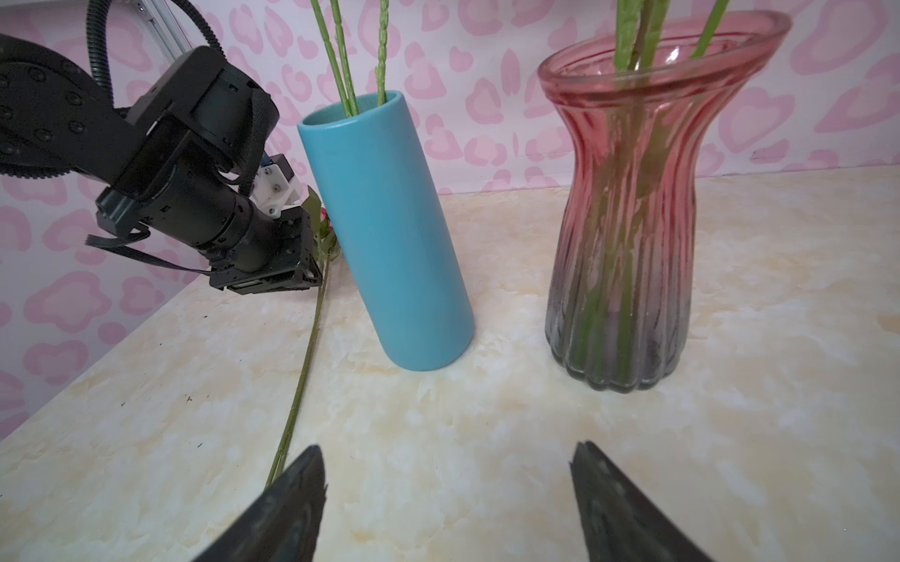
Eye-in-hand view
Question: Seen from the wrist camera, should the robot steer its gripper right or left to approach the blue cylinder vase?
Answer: Left

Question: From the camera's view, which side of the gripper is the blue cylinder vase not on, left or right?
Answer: Right

